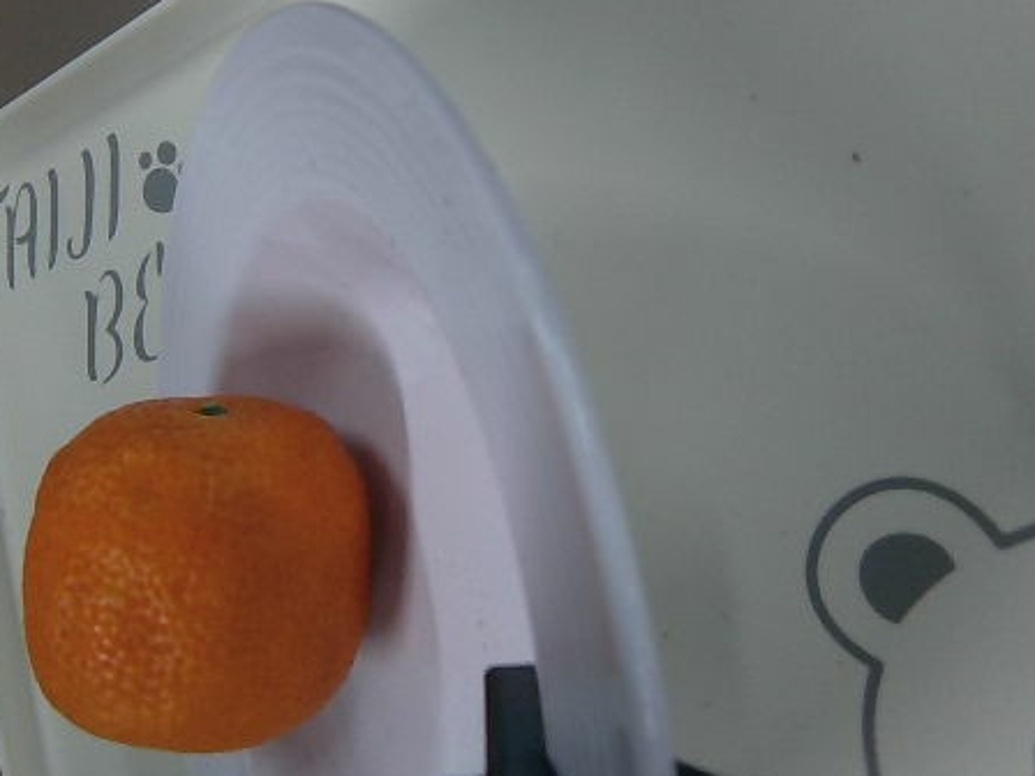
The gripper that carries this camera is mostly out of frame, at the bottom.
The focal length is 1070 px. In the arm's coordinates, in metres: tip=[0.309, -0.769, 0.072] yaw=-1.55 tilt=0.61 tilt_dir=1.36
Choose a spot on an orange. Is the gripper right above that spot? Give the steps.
Orange: pixel (199, 573)
Going straight down, the gripper lands at: (711, 649)
Gap right in the image ≈ -0.065 m
Gap up in the image ≈ 0.021 m
Image right, in the arm's axes = (cos(yaw), sin(yaw)) = (cos(-1.55), sin(-1.55)) = (0.021, -1.000)
Image up, in the arm's axes = (-sin(yaw), cos(yaw)) = (1.000, 0.021)
Move = gap right * image right + gap up * image up = -0.065 * (0.021, -1.000) + 0.021 * (1.000, 0.021) = (0.020, 0.065) m
Goal = tip + move = (0.309, -0.769) + (0.020, 0.065) = (0.329, -0.704) m
Length of the move = sqrt(0.020^2 + 0.065^2) = 0.068 m
Lined up (within 0.02 m)? 0.068 >= 0.02, so no
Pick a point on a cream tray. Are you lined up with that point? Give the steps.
Cream tray: pixel (835, 137)
Going straight down, the gripper lands at: (711, 649)
Gap right in the image ≈ 0.029 m
Gap up in the image ≈ 0.097 m
Image right, in the arm's axes = (cos(yaw), sin(yaw)) = (cos(-1.55), sin(-1.55)) = (0.021, -1.000)
Image up, in the arm's axes = (-sin(yaw), cos(yaw)) = (1.000, 0.021)
Move = gap right * image right + gap up * image up = 0.029 * (0.021, -1.000) + 0.097 * (1.000, 0.021) = (0.098, -0.027) m
Goal = tip + move = (0.309, -0.769) + (0.098, -0.027) = (0.407, -0.796) m
Length of the move = sqrt(0.098^2 + (-0.027)^2) = 0.102 m
Lined up (within 0.02 m)? 0.102 >= 0.02, so no
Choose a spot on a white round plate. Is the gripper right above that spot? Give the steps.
White round plate: pixel (417, 370)
Going straight down, the gripper lands at: (711, 649)
Gap right in the image ≈ -0.039 m
Gap up in the image ≈ 0.056 m
Image right, in the arm's axes = (cos(yaw), sin(yaw)) = (cos(-1.55), sin(-1.55)) = (0.021, -1.000)
Image up, in the arm's axes = (-sin(yaw), cos(yaw)) = (1.000, 0.021)
Move = gap right * image right + gap up * image up = -0.039 * (0.021, -1.000) + 0.056 * (1.000, 0.021) = (0.055, 0.040) m
Goal = tip + move = (0.309, -0.769) + (0.055, 0.040) = (0.364, -0.729) m
Length of the move = sqrt(0.055^2 + 0.040^2) = 0.068 m
Lined up (within 0.02 m)? 0.068 >= 0.02, so no
